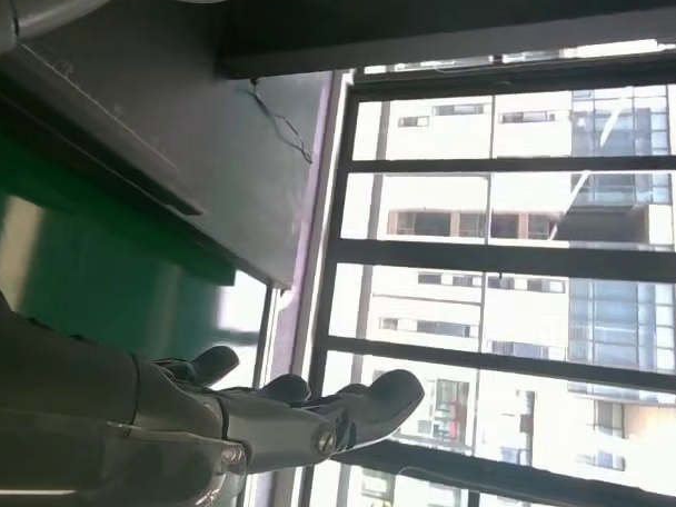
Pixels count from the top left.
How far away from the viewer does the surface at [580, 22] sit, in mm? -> 357 millimeters
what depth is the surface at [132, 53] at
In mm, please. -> 335 millimeters
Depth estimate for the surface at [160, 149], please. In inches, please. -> 14.9 inches
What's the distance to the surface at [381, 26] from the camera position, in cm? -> 39.4 centimeters
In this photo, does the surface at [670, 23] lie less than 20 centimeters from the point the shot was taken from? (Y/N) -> N
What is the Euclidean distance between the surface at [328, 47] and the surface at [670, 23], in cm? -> 24.2 centimeters
